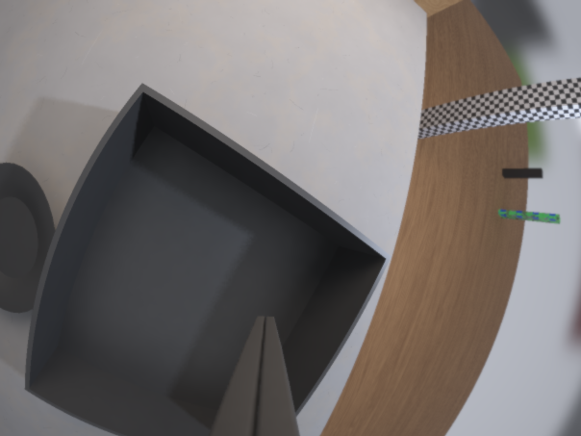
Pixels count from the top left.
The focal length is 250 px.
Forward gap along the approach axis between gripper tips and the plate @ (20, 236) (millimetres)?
62 mm.
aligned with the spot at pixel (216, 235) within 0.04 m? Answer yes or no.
No.
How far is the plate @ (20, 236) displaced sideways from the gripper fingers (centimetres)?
Left by 26.6 cm.
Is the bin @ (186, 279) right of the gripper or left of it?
Left.
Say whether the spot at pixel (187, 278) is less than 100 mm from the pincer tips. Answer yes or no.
No.
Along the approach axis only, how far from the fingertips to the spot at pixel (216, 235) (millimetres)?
145 mm.
